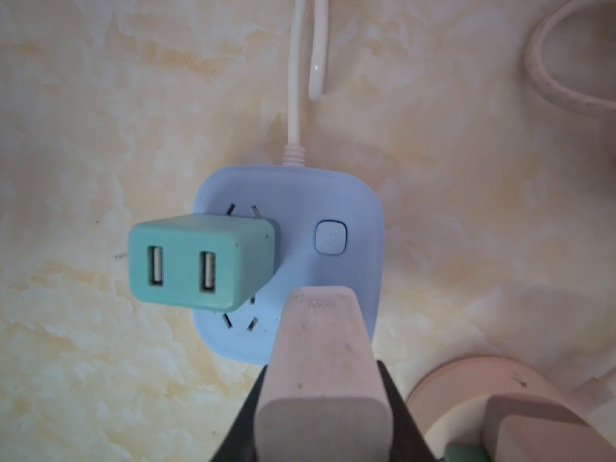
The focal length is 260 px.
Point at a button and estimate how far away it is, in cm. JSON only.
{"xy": [329, 230], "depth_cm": 12.2}
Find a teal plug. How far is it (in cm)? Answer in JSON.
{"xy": [201, 258], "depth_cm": 8.4}
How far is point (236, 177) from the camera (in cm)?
12.2
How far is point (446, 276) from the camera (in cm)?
15.2
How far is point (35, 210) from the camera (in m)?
0.172
